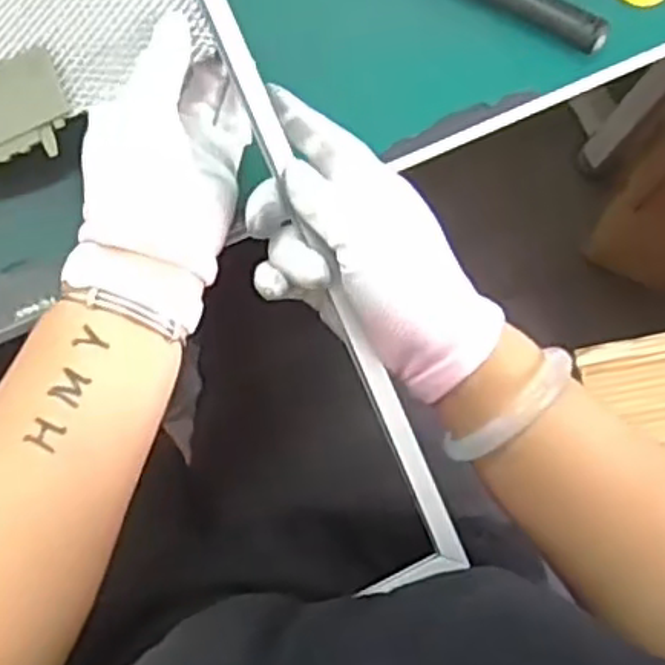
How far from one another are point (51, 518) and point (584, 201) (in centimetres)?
113.9

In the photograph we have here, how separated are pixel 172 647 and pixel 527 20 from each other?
39.7cm

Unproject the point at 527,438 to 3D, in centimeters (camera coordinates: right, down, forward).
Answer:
(9.3, 5.1, 43.5)

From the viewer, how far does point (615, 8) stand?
53.5 cm

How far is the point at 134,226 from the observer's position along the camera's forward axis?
0.418m

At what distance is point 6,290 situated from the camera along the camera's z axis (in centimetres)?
46.9

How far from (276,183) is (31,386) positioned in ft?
0.515

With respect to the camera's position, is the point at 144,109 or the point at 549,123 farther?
the point at 549,123

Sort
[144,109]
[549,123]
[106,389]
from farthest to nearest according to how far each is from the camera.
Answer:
1. [549,123]
2. [144,109]
3. [106,389]

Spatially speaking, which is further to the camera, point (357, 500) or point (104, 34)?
point (357, 500)

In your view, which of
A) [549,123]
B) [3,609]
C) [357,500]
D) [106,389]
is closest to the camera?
[3,609]

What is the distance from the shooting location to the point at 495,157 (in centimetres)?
131.9

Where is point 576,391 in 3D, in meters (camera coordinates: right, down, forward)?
(0.117, 0.028, 0.435)

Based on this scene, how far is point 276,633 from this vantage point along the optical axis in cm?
32.5

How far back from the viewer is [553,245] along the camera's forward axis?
1367 mm

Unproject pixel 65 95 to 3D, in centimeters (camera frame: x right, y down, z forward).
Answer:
(-13.9, -12.3, 44.0)

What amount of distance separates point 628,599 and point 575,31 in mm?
313

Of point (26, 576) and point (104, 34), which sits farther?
point (104, 34)

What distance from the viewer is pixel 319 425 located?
1.828 feet

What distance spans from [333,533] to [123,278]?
0.741 ft

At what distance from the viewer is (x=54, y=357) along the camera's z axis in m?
0.381

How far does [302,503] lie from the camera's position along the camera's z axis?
1.813 feet

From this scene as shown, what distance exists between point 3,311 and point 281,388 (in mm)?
185
